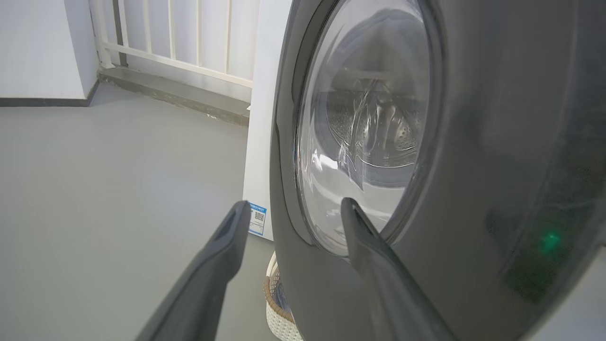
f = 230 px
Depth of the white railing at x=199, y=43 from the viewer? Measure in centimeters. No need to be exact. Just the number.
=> 129
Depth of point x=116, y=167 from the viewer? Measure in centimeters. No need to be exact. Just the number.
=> 80
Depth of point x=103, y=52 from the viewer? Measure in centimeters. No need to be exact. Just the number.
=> 141
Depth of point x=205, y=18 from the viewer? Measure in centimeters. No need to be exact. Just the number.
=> 122
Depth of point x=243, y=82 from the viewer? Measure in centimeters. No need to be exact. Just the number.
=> 132
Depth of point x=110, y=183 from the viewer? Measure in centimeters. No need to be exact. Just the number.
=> 73
